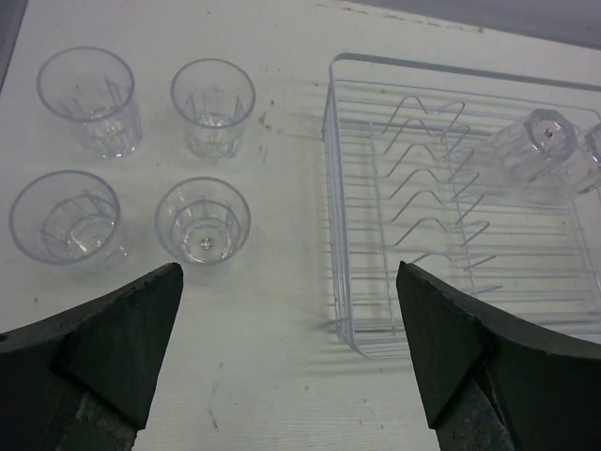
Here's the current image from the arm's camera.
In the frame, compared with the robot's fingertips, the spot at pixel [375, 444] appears lower.
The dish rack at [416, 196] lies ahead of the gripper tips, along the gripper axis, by 27 cm.
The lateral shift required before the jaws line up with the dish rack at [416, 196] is 15 cm to the right.
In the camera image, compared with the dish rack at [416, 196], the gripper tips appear lower.
